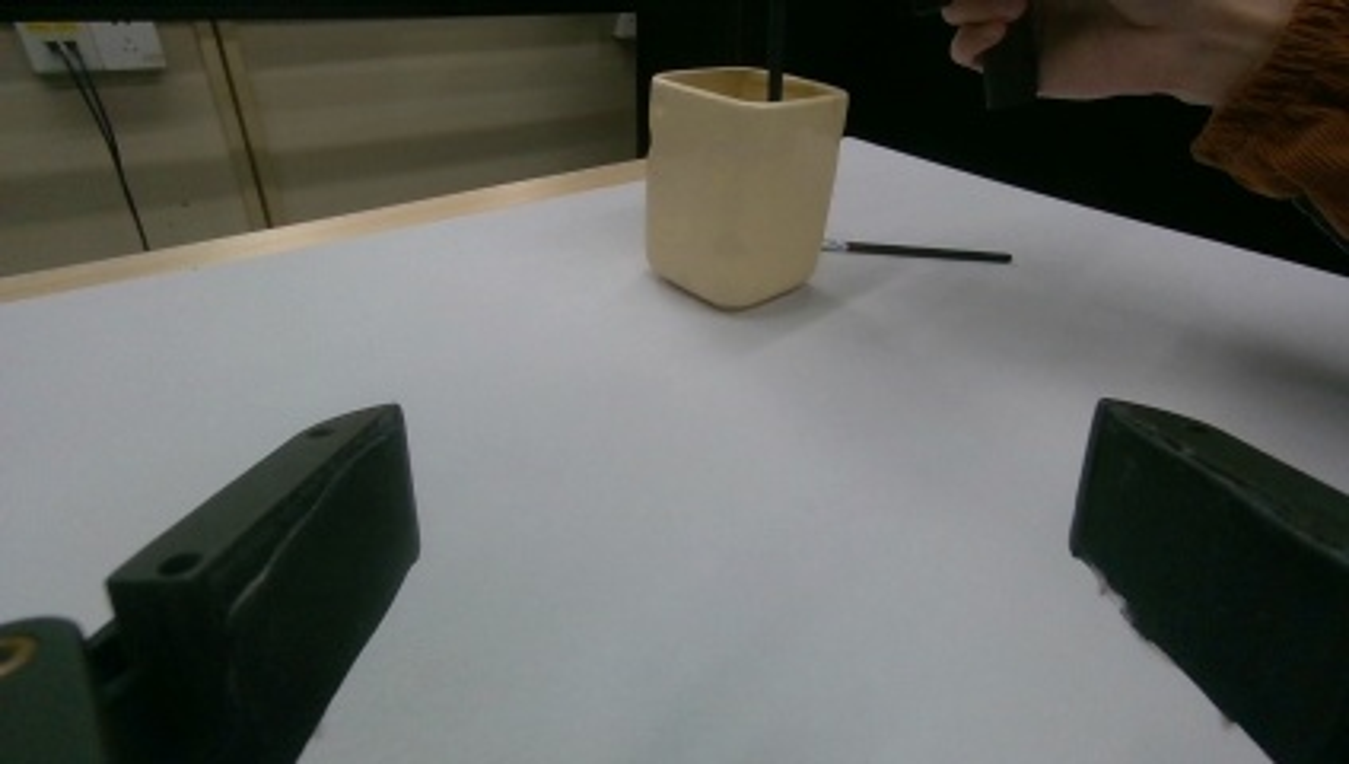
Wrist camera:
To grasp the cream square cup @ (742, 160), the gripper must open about 9.8 cm.
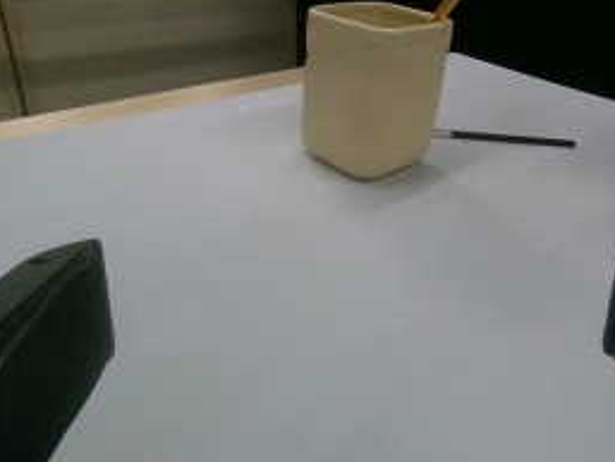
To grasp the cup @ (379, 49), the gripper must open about 9.8 cm.
